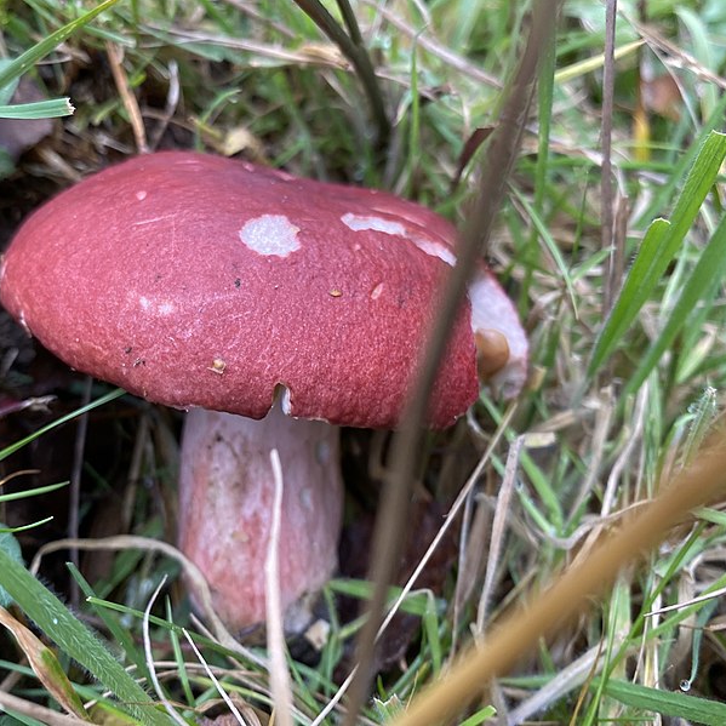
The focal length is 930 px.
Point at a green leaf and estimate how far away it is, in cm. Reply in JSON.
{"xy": [661, 249], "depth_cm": 14.2}
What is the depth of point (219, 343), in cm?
12.3
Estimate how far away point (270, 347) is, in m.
0.124
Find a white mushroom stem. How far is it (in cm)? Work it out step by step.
Location: (250, 507)
Edges: (250, 419), (286, 630)
Apparent span = sqrt((286 - 250)^2 + (630 - 419)^2) = 214 px
Real span: about 3.7 cm
Distance = focal length * real span / apparent span = 930 * 3.7 / 214 = 16.1 cm
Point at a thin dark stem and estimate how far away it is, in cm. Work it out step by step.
Location: (78, 484)
Edges: (70, 602), (87, 375)
Apparent span = sqrt((87 - 70)^2 + (602 - 375)^2) = 228 px
Real span: about 4.2 cm
Distance = focal length * real span / apparent span = 930 * 4.2 / 228 = 17.1 cm
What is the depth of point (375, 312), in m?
0.129
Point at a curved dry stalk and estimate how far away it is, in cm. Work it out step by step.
Location: (167, 552)
Edges: (58, 539), (264, 661)
Apparent span = sqrt((264 - 58)^2 + (661 - 539)^2) = 239 px
Real span: about 4.0 cm
Distance = focal length * real span / apparent span = 930 * 4.0 / 239 = 15.6 cm
